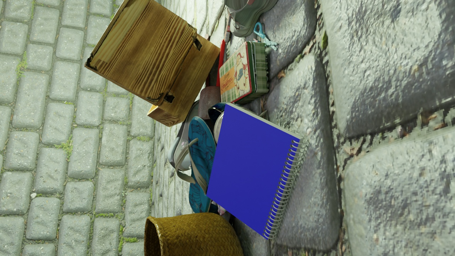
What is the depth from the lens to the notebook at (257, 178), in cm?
60.7
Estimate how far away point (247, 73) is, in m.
0.74
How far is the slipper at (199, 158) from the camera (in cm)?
81.6
